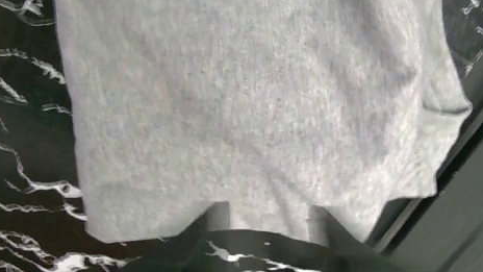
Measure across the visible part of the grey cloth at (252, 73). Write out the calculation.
Real span ≈ 23.6 cm
Opposite edges: (66, 73), (455, 73)
Apparent span = 455 - 66 = 389 px
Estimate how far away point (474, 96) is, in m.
0.28
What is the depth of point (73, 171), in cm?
27.0
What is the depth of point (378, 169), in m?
0.23
